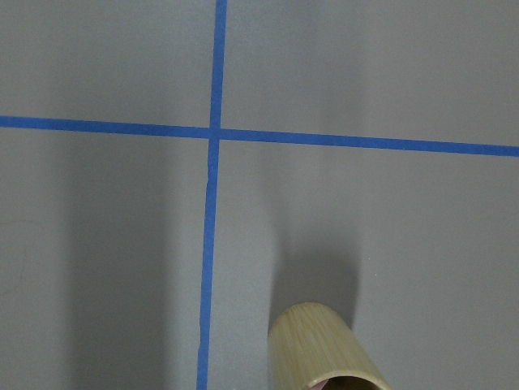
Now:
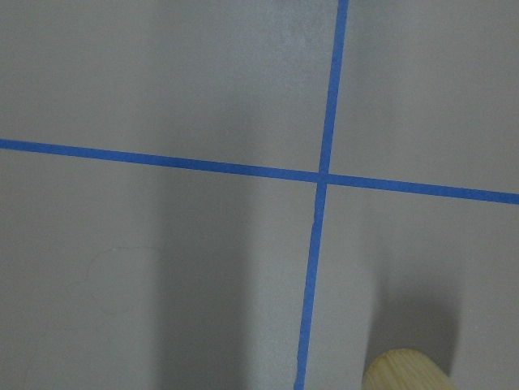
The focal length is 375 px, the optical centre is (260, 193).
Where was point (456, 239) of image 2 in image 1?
[352, 188]
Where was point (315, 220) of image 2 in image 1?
[209, 179]
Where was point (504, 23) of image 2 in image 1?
out of view
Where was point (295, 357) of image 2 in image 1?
[198, 323]
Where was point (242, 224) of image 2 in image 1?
[130, 188]
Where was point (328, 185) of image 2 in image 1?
[221, 141]
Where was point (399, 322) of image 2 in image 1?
[300, 277]
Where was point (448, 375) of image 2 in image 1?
[351, 327]
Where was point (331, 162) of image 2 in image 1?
[222, 117]
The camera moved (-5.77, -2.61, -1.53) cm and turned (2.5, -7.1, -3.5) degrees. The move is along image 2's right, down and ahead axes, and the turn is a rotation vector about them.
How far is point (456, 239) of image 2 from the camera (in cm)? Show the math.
Same point in image 1: (352, 188)
Lens distortion: small
Without the rotation = (352, 188) rotated by (-2.5, 7.1, 3.5) degrees = (403, 212)
Shift in x = 403 - 456 = -53 px
Pixels from centre = 403 - 260 = 143 px
Depth = (focal length · move right - pixels from centre · move ahead) / shift = (375 · (-5.77) - 143 · (-1.53)) / (-53) = (-2163.75 - (-218.79)) / (-53) = -1944.96 / (-53) = 36.7 cm
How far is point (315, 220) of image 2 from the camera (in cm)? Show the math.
Same point in image 1: (209, 179)
Lens distortion: small
Without the rotation = (209, 179) rotated by (-2.5, 7.1, 3.5) degrees = (256, 194)
Shift in x = 256 - 315 = -59 px
Pixels from centre = 256 - 260 = -4 px
Depth = (focal length · move right - pixels from centre · move ahead) / shift = (375 · (-5.77) - (-4) · (-1.53)) / (-59) = (-2163.75 - 6.12) / (-59) = -2169.87 / (-59) = 36.8 cm
